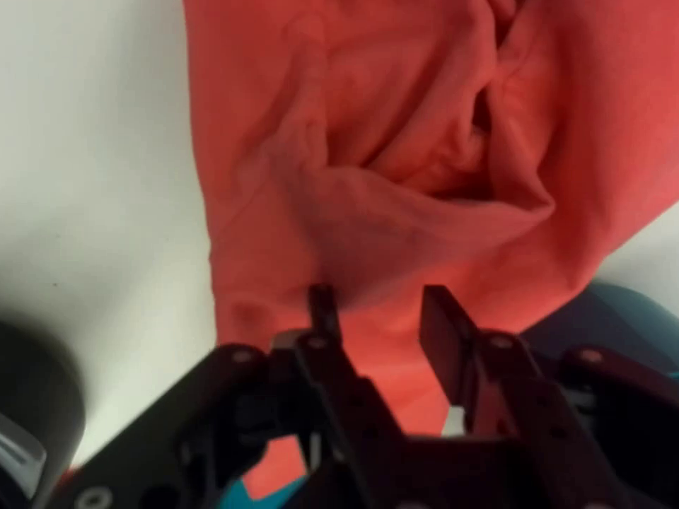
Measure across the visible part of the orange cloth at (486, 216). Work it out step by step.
Actual size ~ 13.9 cm
Endpoints: (207, 216), (654, 216)
Apparent size = 654 - 207 = 447 px
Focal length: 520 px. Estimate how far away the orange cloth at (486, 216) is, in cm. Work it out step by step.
Distance = focal length * actual size / apparent size = 520 * 13.9 / 447 = 16.2 cm
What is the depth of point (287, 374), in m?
0.123
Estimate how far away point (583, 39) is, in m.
0.145
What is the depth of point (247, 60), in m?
0.165
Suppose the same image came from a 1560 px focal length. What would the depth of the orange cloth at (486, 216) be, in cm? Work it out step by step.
Distance = focal length * actual size / apparent size = 1560 * 13.9 / 447 = 48.5 cm
